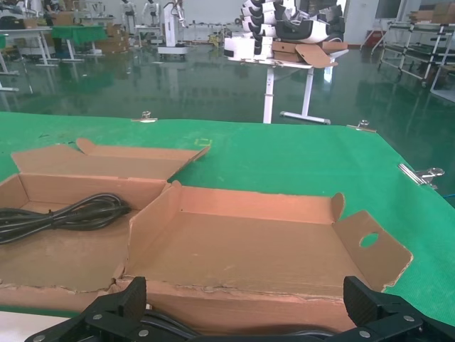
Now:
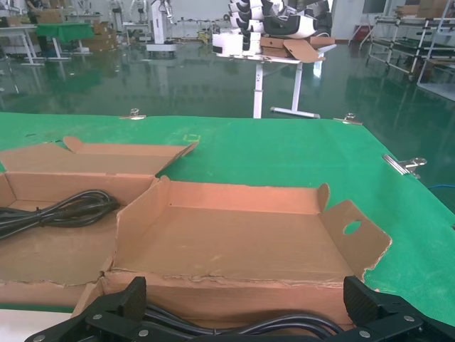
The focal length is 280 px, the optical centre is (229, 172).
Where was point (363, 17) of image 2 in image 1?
[376, 22]
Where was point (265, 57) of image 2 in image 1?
[276, 61]
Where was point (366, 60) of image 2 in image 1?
[378, 65]
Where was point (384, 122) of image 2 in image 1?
[395, 128]
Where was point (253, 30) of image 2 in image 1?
[265, 35]
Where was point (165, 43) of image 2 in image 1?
[176, 45]
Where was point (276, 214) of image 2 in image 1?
[289, 222]
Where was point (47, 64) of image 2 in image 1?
[61, 65]
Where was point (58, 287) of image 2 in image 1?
[69, 293]
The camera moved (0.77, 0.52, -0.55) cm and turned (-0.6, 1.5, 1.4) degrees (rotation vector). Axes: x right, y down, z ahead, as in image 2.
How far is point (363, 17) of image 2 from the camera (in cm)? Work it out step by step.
In image 1: (376, 22)
Lens distortion: small
Corrected for the turn = (376, 22) rotated by (0.6, -1.5, -1.4) degrees = (364, 17)
Parallax in x = 364 - 363 = 1 px, too small to triangulate
Estimated depth ~ 493.6 cm
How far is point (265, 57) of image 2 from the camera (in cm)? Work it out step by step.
In image 1: (276, 61)
Lens distortion: small
Corrected for the turn = (276, 61) rotated by (0.6, -1.5, -1.4) degrees = (266, 57)
Parallax in x = 266 - 265 = 1 px, too small to triangulate
Estimated depth ~ 162.6 cm
